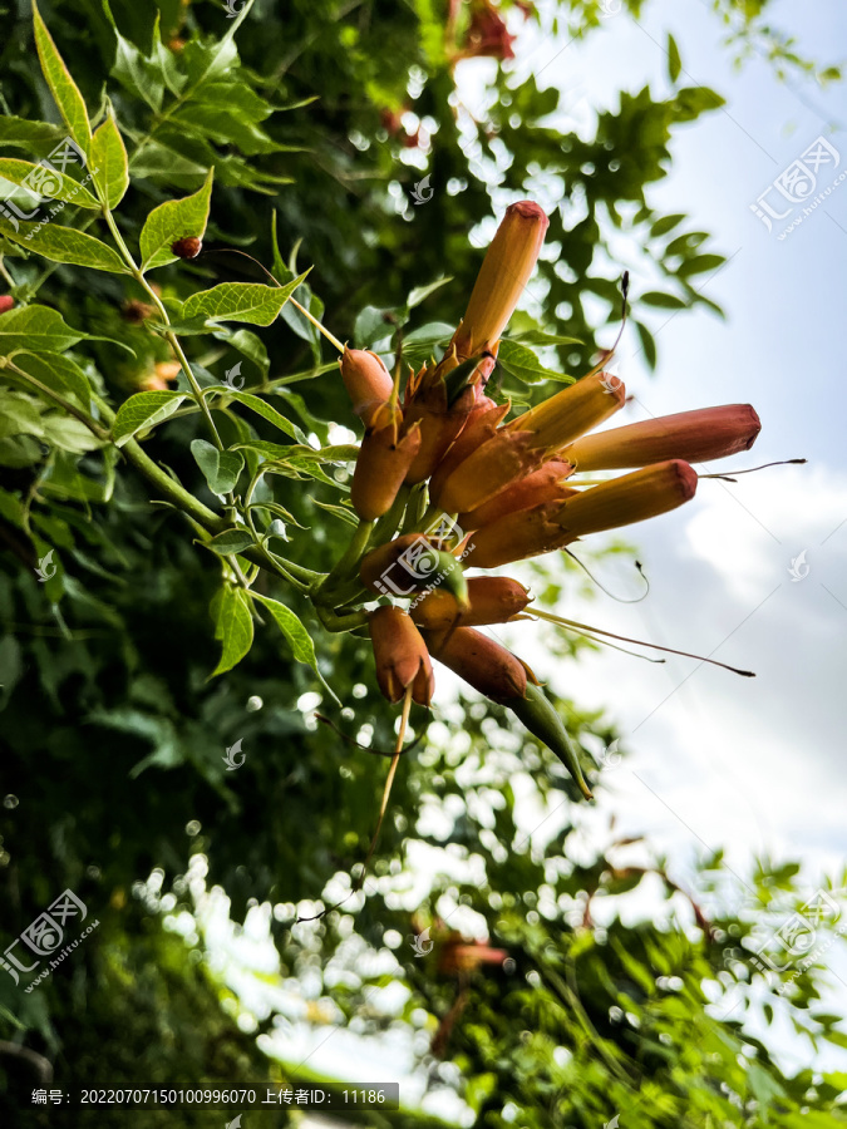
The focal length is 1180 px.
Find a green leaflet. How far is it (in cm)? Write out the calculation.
Location: (295, 636)
Endpoints: (256, 592), (340, 703)
Size in pixels = sqrt((340 - 256)^2 + (703 - 592)^2) = 139 px
True size: about 4.0 cm
Distance from the camera = focal length * true size / size in pixels = 1180 * 4.0 / 139 = 34.0 cm
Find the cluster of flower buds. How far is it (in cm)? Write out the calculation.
Location: (501, 487)
Endpoints: (426, 703), (546, 216)
Size in pixels = sqrt((546 - 426)^2 + (703 - 216)^2) = 502 px
True size: about 12.3 cm
Distance from the camera = focal length * true size / size in pixels = 1180 * 12.3 / 502 = 28.9 cm
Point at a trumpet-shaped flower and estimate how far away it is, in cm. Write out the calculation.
Location: (668, 439)
Endpoints: (562, 457), (761, 424)
Size in pixels = sqrt((761 - 562)^2 + (457 - 424)^2) = 202 px
True size: about 5.0 cm
Distance from the camera = focal length * true size / size in pixels = 1180 * 5.0 / 202 = 29.2 cm
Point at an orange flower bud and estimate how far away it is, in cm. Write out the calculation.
Location: (584, 514)
Endpoints: (468, 562), (694, 474)
Size in pixels = sqrt((694 - 468)^2 + (562 - 474)^2) = 243 px
True size: about 5.9 cm
Distance from the camera = focal length * true size / size in pixels = 1180 * 5.9 / 243 = 28.7 cm
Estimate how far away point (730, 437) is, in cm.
29.4
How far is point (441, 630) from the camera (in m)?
0.292
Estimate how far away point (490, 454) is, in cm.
28.3
